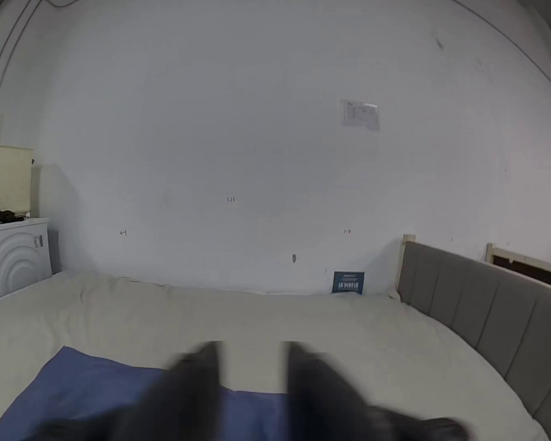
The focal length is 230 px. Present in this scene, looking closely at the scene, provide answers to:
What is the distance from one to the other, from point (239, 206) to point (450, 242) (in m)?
1.312

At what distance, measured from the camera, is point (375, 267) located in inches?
47.09

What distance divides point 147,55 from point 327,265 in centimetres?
168.0

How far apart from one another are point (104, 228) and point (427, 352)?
1672 millimetres

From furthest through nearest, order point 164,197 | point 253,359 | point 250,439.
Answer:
point 164,197, point 253,359, point 250,439

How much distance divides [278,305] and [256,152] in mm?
749

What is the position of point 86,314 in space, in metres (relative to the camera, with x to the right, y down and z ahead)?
(-0.705, 0.337, 0.619)

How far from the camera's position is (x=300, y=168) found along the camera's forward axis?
116.0 centimetres

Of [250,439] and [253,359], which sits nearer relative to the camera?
[250,439]

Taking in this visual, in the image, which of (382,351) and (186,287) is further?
(186,287)

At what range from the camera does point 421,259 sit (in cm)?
93.0

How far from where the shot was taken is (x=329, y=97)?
45.04 inches

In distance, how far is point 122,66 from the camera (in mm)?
1081

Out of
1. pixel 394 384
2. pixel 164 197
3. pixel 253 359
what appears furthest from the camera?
pixel 164 197

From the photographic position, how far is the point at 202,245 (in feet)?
3.806

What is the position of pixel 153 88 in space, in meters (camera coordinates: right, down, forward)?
(-0.690, -0.799, 1.106)

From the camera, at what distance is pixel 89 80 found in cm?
107.5

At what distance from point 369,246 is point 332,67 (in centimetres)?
103.2

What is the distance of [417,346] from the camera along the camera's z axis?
595mm

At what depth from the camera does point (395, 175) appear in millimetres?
1178

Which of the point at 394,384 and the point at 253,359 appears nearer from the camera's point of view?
the point at 394,384

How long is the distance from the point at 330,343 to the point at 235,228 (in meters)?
0.723

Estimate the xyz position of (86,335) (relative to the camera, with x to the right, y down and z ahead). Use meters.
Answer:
(-0.597, 0.350, 0.501)
